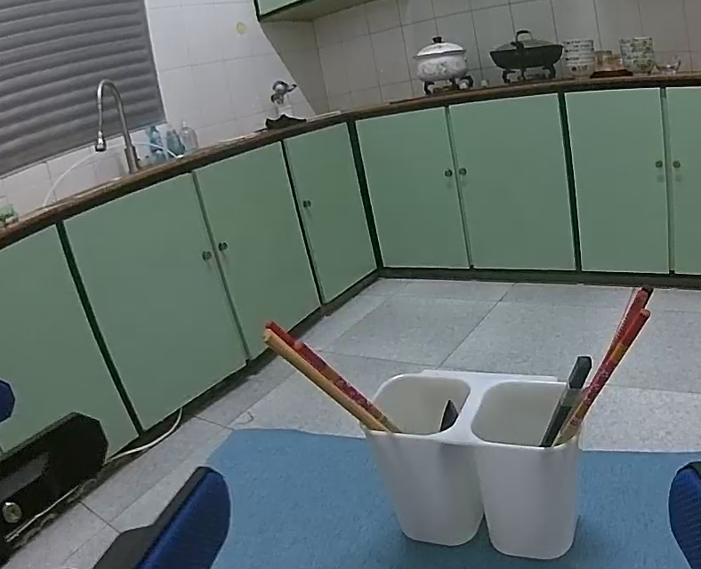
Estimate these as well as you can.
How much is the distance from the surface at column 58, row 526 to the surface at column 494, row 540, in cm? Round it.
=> 143 cm
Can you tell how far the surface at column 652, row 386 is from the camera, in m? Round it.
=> 1.29 m
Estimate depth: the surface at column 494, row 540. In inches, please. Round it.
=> 15 in
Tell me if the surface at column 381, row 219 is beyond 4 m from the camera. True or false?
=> False
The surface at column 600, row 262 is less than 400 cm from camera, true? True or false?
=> True
